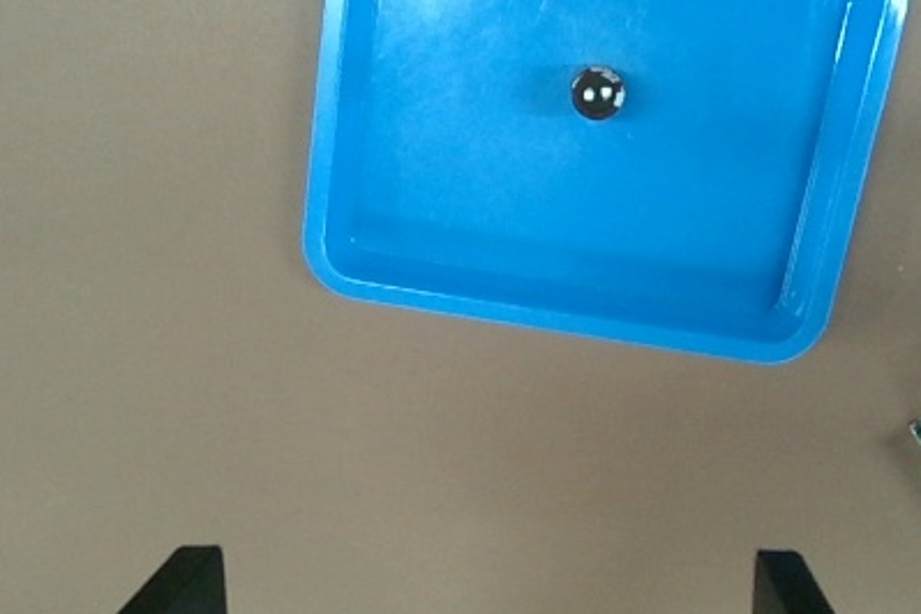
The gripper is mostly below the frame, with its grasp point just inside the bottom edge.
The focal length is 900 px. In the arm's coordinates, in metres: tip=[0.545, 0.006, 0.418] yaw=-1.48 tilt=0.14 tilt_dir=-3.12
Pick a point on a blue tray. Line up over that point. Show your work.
Blue tray: at (684, 220)
Spot straight below the gripper: (535, 204)
Gap right in the image ≈ 0.096 m
Gap up in the image ≈ -0.012 m
Image right, in the arm's axes = (cos(yaw), sin(yaw)) = (cos(-1.48), sin(-1.48)) = (0.091, -0.996)
Image up, in the arm's axes = (-sin(yaw), cos(yaw)) = (0.996, 0.091)
Move = gap right × image right + gap up × image up = 0.096 × (0.091, -0.996) + (-0.012) × (0.996, 0.091) = (-0.003, -0.097) m
New position = tip + move = (0.545, 0.006) + (-0.003, -0.097) = (0.542, -0.091) m
Distance to move = √((-0.003)² + (-0.097)²) = 0.097 m
Lined up to begin with (within 0.02 m)? 0.097 ≥ 0.02, so no
